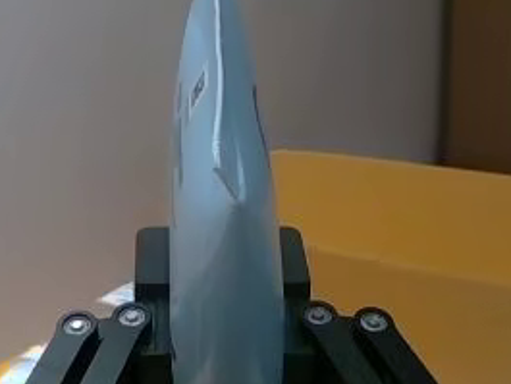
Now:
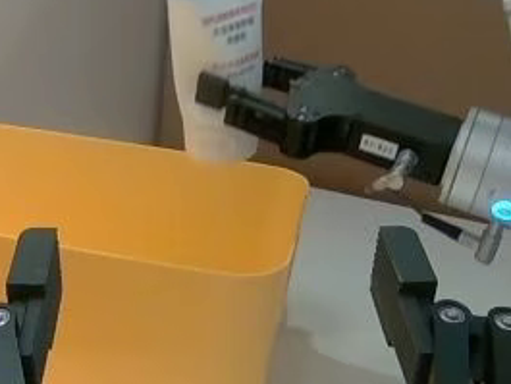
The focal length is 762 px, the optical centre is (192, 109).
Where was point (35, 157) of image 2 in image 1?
[335, 179]
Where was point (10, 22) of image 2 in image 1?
[303, 55]
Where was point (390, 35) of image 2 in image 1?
out of view
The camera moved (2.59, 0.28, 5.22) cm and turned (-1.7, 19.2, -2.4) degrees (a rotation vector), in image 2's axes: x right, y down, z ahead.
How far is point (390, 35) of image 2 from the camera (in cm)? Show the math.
Match in image 1: out of view, so can't triangulate
Depth by eye ≈ 83.9 cm
